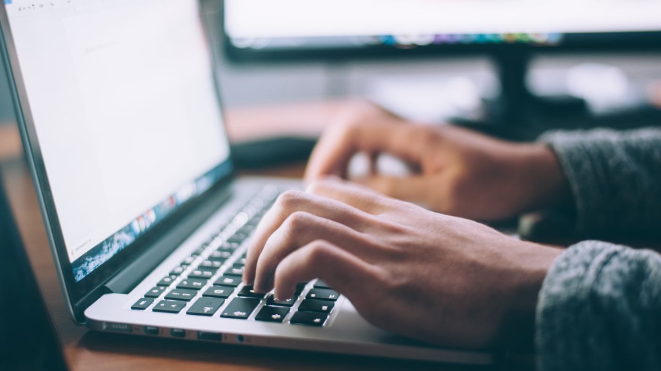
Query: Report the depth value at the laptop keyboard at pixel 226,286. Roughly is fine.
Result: 42cm
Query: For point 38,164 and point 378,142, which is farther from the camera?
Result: Point 378,142
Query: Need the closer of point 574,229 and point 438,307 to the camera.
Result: Point 438,307
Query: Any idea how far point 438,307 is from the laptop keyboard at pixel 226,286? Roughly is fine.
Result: 12cm
